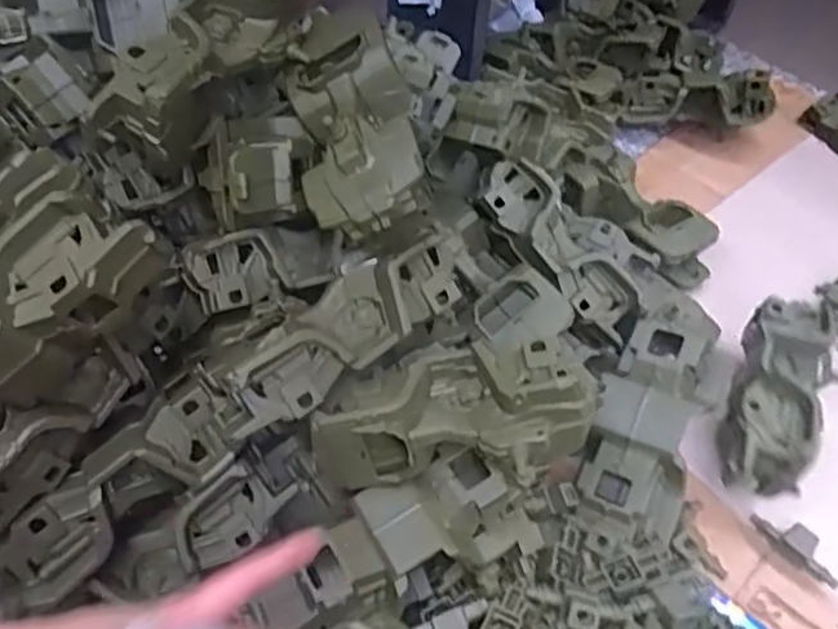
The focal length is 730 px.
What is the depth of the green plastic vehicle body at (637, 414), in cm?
55.0
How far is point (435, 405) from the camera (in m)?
0.433
